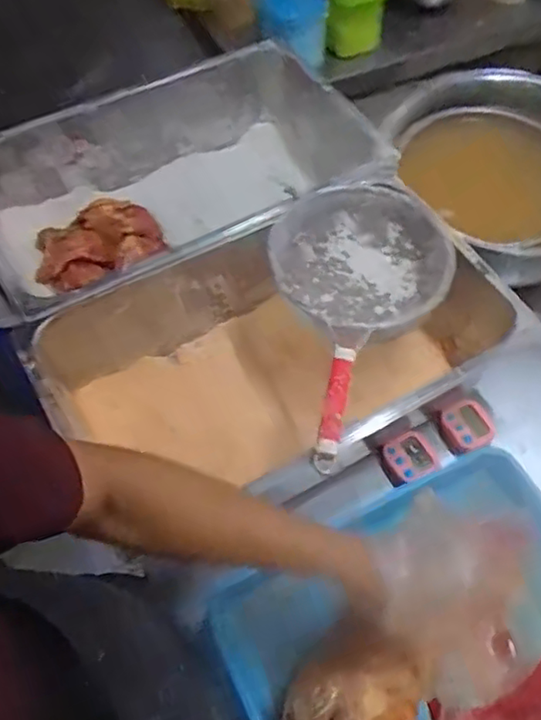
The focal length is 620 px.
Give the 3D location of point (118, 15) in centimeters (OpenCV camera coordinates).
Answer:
(-28.9, -66.2, 132.2)

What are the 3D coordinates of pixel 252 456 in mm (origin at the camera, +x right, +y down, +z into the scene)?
(-24, 137, 852)

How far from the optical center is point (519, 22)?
4.182 ft

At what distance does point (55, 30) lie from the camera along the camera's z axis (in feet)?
4.438

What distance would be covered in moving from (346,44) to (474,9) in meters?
0.310

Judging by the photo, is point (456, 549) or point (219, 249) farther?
point (219, 249)

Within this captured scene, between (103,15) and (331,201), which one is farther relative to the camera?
(103,15)

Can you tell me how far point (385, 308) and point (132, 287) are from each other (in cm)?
32.3

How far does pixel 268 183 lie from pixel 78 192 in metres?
0.307

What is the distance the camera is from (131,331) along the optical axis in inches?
32.24

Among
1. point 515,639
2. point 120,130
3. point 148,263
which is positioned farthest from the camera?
point 120,130

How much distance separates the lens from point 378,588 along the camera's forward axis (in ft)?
1.711

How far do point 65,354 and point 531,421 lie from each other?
2.015ft

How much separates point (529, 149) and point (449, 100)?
0.476 ft

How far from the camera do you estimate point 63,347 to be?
0.783 m

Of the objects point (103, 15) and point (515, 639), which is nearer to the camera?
point (515, 639)

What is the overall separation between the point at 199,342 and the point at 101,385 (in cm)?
14.2

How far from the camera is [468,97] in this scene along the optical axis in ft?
3.160

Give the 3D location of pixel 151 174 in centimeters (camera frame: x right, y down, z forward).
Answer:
(-18.9, -29.6, 107.2)

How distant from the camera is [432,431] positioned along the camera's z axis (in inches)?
30.58

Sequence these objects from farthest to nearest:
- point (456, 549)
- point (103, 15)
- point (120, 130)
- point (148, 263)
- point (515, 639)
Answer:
point (103, 15) > point (120, 130) > point (148, 263) > point (515, 639) > point (456, 549)

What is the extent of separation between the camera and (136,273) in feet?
2.550

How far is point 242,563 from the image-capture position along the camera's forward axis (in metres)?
0.516
